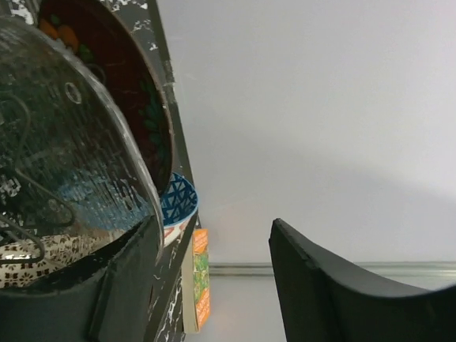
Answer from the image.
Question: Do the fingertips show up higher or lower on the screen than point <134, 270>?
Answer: higher

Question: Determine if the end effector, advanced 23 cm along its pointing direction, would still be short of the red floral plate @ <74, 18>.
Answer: no

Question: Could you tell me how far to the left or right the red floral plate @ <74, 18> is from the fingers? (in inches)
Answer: 3.6 in to the left

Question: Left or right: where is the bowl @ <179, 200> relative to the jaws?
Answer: left

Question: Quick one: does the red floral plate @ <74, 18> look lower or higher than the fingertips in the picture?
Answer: higher

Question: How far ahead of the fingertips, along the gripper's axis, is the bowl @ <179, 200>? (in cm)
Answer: 8.0 cm

